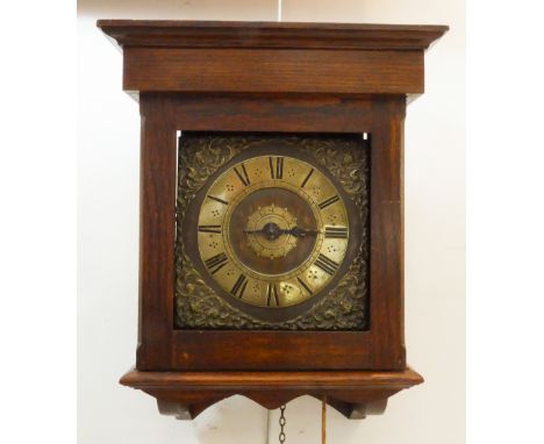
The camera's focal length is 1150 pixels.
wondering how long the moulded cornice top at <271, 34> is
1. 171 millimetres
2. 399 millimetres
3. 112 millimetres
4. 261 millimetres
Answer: 2.
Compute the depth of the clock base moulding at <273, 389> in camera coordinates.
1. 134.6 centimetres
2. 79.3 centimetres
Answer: 1.
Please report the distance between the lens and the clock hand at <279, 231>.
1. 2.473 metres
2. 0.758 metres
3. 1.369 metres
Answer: 3.
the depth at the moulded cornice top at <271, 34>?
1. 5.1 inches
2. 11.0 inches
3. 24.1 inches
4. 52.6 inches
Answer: 4.
